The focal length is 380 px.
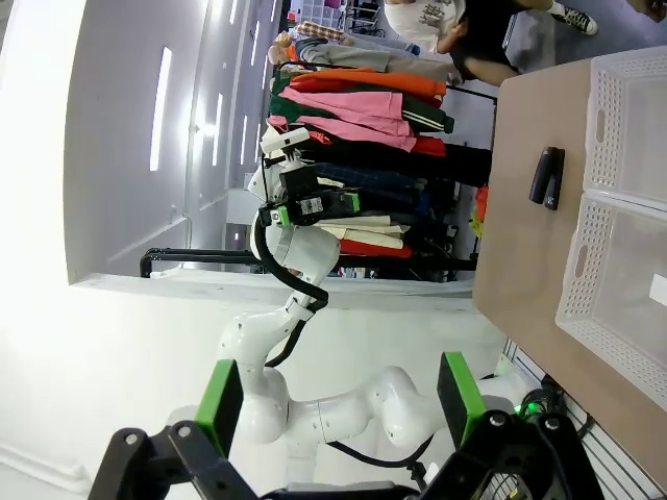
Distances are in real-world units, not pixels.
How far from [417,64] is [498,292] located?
2528mm

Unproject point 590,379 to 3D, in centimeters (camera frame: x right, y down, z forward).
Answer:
(42.6, 20.8, 50.7)

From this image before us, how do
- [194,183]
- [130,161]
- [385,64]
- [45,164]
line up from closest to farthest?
[45,164]
[130,161]
[385,64]
[194,183]

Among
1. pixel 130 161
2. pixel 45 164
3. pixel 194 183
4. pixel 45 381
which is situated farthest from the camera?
pixel 194 183

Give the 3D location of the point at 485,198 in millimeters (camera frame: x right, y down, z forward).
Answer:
(839, -318, 1990)

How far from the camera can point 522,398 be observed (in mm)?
836

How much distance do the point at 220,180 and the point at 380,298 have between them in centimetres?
372.2

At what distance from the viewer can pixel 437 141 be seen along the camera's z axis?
179.4cm

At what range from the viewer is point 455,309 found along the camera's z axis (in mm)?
2023

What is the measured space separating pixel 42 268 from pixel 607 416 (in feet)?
7.683

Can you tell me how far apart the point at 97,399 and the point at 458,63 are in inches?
107.18

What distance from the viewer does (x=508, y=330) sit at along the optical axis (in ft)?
2.568

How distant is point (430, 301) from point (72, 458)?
2665 millimetres

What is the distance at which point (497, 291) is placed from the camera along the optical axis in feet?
2.776

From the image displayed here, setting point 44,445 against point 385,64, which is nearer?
point 44,445

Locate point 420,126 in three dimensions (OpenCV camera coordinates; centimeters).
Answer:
(41.3, -62.3, 172.9)

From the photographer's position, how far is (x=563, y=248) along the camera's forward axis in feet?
2.021

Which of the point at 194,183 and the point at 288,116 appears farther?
the point at 194,183

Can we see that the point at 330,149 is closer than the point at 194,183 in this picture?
Yes

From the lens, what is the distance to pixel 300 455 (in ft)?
6.091

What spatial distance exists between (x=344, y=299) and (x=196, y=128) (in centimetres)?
281.2

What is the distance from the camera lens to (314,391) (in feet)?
6.532

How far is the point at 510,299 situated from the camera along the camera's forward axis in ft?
2.586
